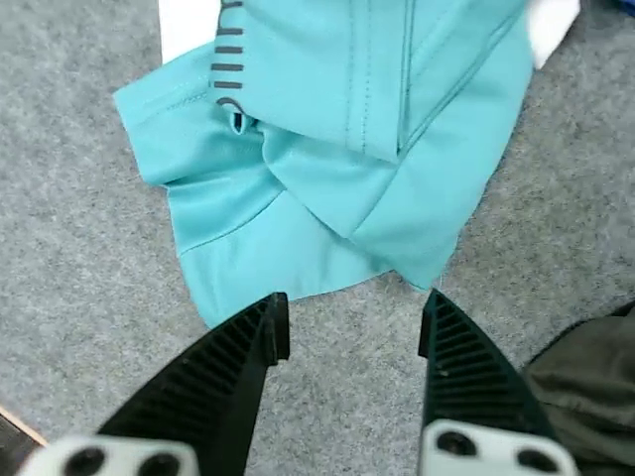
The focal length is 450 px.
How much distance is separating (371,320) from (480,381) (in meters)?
0.13

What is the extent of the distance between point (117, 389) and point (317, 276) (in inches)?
5.37

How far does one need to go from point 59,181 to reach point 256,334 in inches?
6.26

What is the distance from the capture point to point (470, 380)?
9.3 centimetres

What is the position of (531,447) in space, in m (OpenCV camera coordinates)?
(0.037, 0.035, 0.074)

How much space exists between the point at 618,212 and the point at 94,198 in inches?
9.65

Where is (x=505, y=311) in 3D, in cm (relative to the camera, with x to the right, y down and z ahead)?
(9.7, 3.8, 22.1)

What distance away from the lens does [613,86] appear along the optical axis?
0.615 ft

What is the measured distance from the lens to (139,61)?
20.4 cm

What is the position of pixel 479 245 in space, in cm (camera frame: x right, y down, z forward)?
(8.1, 0.6, 21.0)

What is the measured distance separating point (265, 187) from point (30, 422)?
0.20 m

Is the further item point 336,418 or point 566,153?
point 336,418

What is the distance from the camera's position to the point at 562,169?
198 millimetres

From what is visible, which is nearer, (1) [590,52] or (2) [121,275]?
(1) [590,52]

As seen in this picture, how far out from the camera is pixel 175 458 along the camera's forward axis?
7.2 cm

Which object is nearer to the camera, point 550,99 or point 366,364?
point 550,99

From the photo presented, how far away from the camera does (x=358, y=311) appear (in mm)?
222

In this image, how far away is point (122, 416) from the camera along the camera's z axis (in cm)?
8.4

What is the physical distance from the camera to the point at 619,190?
0.20 metres

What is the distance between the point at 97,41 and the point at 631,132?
235 millimetres

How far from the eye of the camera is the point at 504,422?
3.22 inches
